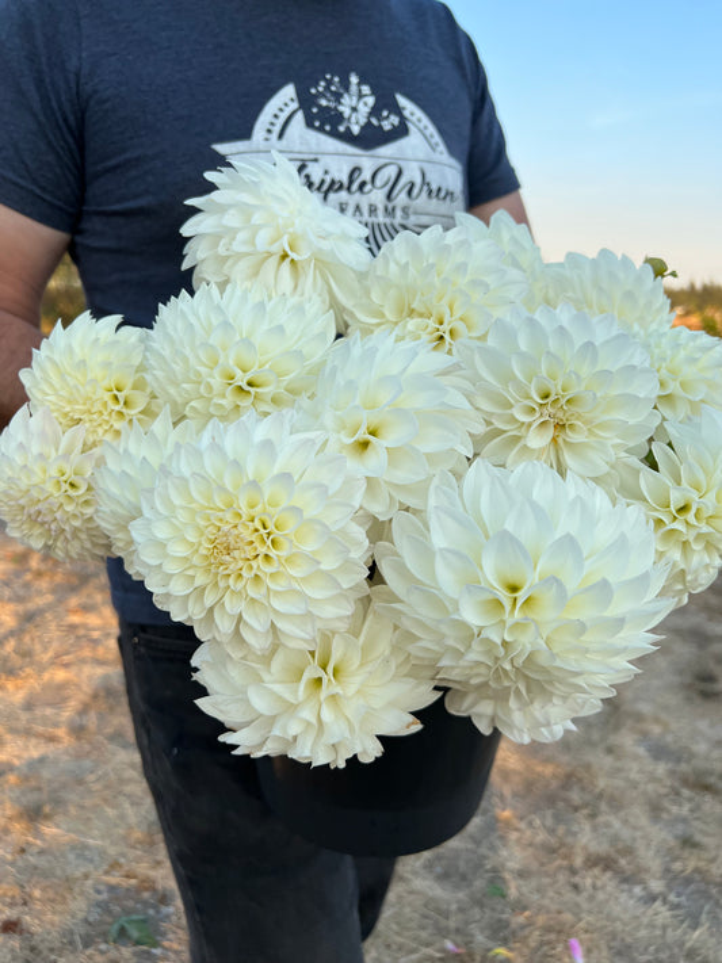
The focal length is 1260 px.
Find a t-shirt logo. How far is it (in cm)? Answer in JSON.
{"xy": [359, 153], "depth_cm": 149.3}
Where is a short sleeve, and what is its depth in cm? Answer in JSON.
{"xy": [488, 148], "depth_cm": 175.9}
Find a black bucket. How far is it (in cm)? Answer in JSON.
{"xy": [388, 790], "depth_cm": 106.6}
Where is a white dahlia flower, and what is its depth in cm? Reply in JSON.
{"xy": [524, 595], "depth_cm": 84.1}
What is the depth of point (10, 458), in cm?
100.2
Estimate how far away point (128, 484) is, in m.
0.92
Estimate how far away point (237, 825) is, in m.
1.42
